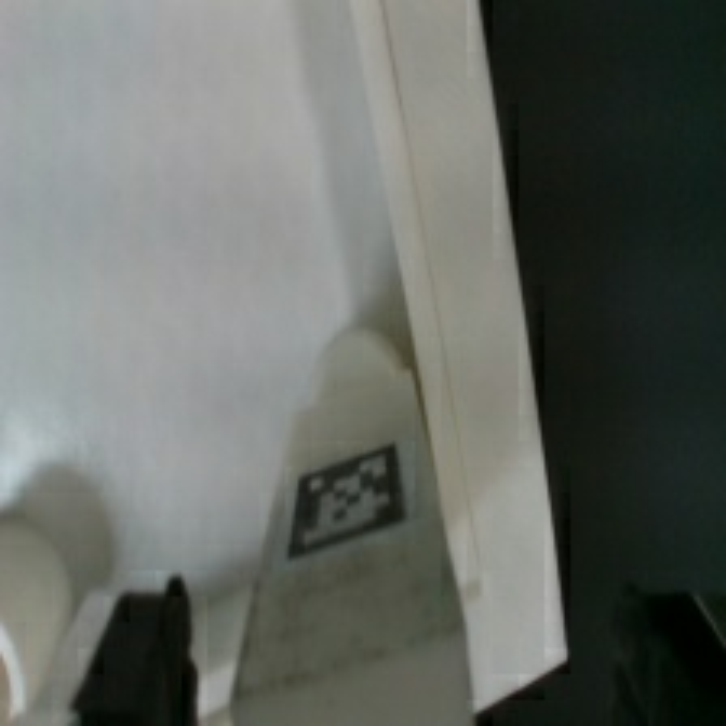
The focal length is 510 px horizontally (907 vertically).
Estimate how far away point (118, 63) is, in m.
0.140
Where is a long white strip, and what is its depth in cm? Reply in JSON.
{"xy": [426, 63], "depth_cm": 11.8}
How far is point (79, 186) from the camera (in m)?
0.145
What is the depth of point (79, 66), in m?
0.140
